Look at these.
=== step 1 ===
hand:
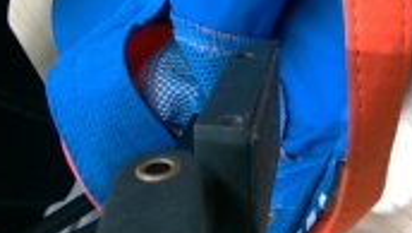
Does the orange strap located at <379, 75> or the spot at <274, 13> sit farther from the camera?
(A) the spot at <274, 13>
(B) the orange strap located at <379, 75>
A
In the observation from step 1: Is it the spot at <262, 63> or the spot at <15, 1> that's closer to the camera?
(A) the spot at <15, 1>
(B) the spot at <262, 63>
B
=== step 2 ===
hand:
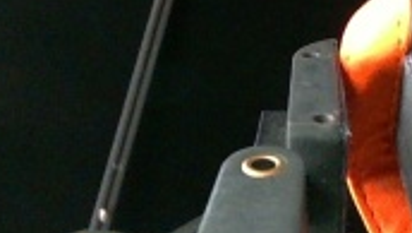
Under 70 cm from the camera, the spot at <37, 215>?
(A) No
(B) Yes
A
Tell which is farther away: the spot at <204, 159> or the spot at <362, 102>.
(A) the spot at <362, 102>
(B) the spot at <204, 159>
B
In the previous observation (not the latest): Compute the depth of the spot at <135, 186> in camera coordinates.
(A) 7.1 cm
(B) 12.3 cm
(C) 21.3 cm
A
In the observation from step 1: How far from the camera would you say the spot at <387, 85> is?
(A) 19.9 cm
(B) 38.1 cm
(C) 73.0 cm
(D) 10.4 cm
D
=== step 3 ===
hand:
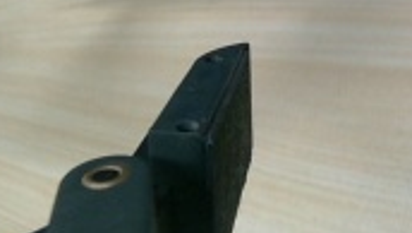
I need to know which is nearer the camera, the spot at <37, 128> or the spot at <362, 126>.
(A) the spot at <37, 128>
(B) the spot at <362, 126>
B
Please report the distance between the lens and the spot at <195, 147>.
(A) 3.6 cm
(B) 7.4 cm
B
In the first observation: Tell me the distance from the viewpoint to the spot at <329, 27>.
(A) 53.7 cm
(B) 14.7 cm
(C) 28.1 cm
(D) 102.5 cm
B
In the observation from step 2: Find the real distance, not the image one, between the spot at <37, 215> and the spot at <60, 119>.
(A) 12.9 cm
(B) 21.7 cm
B
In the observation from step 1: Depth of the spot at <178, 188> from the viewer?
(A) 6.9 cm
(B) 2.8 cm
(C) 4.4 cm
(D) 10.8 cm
A
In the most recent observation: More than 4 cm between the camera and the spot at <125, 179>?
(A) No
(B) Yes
B
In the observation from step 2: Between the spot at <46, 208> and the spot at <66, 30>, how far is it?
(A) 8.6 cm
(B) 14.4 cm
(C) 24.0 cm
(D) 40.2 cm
D
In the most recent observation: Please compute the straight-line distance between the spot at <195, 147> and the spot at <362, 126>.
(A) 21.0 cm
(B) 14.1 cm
B
